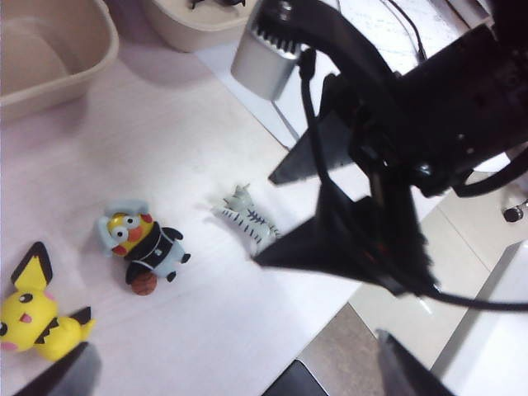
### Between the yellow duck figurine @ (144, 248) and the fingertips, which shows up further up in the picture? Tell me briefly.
The yellow duck figurine @ (144, 248) is further up in the picture.

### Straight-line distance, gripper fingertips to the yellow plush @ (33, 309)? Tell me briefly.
Around 6.3 in, I'd say.

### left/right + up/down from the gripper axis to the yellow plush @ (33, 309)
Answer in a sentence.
The alignment correction needed for the yellow plush @ (33, 309) in the gripper frame is 4.7 in to the left and 2.7 in down.

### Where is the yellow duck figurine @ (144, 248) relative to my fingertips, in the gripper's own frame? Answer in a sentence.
Move 2.8 in to the left, 2.5 in down and 5.0 in forward.

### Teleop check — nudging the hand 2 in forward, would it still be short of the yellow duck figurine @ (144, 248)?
Yes

